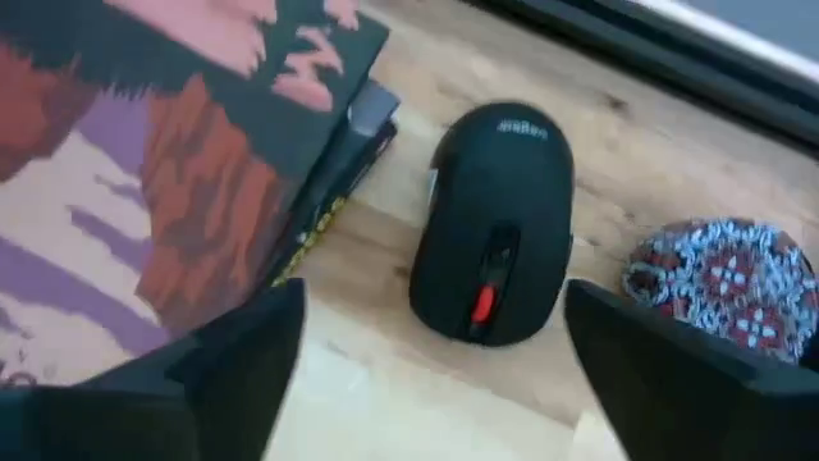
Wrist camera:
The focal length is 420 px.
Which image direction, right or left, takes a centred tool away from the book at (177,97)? right
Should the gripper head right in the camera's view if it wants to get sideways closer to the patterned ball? yes
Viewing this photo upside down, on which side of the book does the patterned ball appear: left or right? left
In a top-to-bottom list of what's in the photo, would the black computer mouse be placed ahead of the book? no
